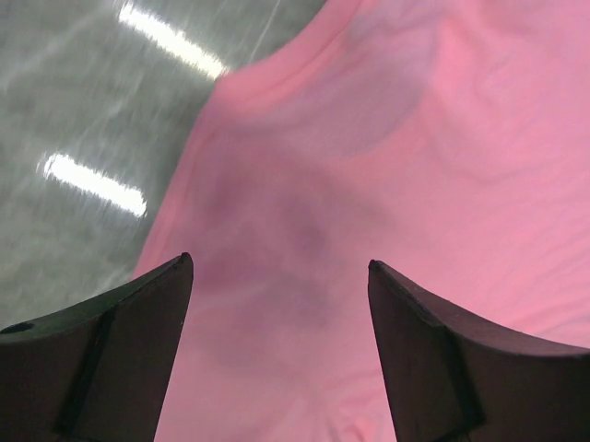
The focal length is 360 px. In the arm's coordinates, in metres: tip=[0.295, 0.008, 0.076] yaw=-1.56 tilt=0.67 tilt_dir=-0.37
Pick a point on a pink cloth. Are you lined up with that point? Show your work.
Pink cloth: at (422, 124)
Going straight down, the gripper lands at: (252, 224)
Error right in the image: about 0.106 m
Error up in the image: about 0.058 m
Image right, in the arm's axes = (cos(yaw), sin(yaw)) = (cos(-1.56), sin(-1.56)) = (0.011, -1.000)
Image up, in the arm's axes = (-sin(yaw), cos(yaw)) = (1.000, 0.011)
Move = error right * image right + error up * image up = 0.106 * (0.011, -1.000) + 0.058 * (1.000, 0.011) = (0.059, -0.105) m
Target = tip + move = (0.295, 0.008) + (0.059, -0.105) = (0.354, -0.097) m
Length of the move = sqrt(0.059^2 + (-0.105)^2) = 0.120 m
Lined up (within 0.02 m)? 0.120 >= 0.02, so no
